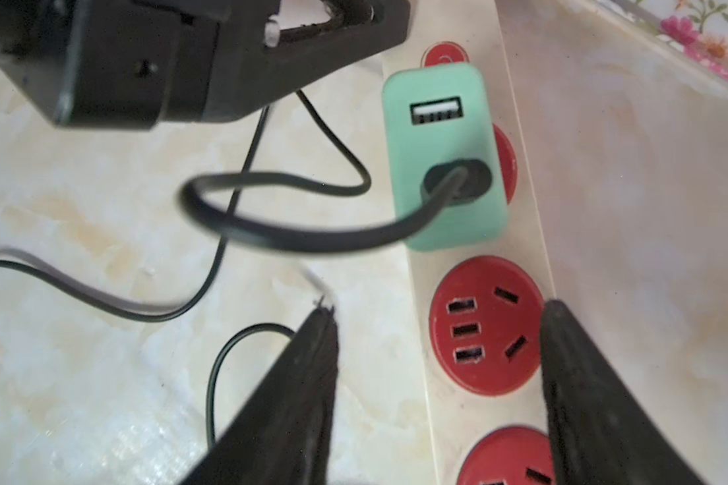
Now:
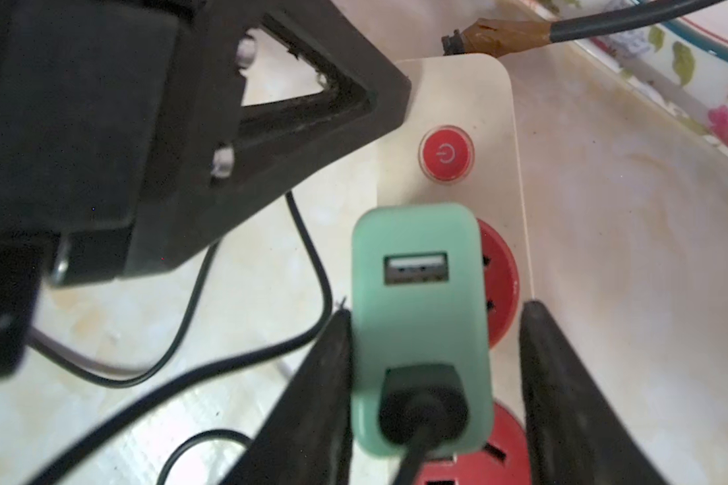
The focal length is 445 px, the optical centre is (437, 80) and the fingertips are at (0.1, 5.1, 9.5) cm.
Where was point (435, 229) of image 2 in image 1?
[449, 83]
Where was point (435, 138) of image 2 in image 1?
[435, 51]
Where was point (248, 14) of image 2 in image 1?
out of view
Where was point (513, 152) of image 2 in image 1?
[502, 60]
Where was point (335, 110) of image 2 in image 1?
[348, 24]
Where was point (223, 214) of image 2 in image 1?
[272, 82]
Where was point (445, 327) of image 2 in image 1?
[466, 142]
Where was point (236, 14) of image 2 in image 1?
out of view
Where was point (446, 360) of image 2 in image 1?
[469, 157]
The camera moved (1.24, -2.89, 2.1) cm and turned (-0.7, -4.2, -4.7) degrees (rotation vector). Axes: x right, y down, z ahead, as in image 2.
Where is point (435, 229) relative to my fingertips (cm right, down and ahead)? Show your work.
Match in image 1: (449, 83)
Lens distortion: small
Corrected for the turn = (449, 83) rotated by (0.7, 4.2, 4.7) degrees = (482, 80)
Parallax in y = 80 − 229 = -149 px
Pixels from centre = 80 − 80 = 0 px
Depth = (focal length × move down − pixels from centre × move ahead) ÷ parallax = (445 × (-2.89) − 0 × 2.1) ÷ (-149) = (-1286.05 − 0) ÷ (-149) = -1286.05 ÷ (-149) = 8.6 cm
Right of the camera ≈ 0.0 cm
Down from the camera ≈ 2.7 cm
Offset = (right, down, depth) − fingertips = (0.0, 2.7, 8.6) − (0.1, 5.1, 9.5) = (-0.1, -2.4, -0.9) cm
Would the fingertips close on that exact spot? no
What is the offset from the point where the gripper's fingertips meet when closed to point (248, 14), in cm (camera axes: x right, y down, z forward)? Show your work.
Match in image 1: out of view, so can't triangulate
Depth by eye ≈ 8.2 cm
Right of the camera = (x − centre x) × depth ÷ focal length = (248 − 437) × 8.2 ÷ 445 = -3.5 cm
Down from the camera = (y − centre y) × depth ÷ focal length = (14 − 80) × 8.2 ÷ 445 = -1.2 cm
Offset = (right, down, depth) − fingertips = (-3.5, -1.2, 8.2) − (0.1, 5.1, 9.5) = (-3.6, -6.3, -1.3) cm
Would the fingertips close on that exact spot? no
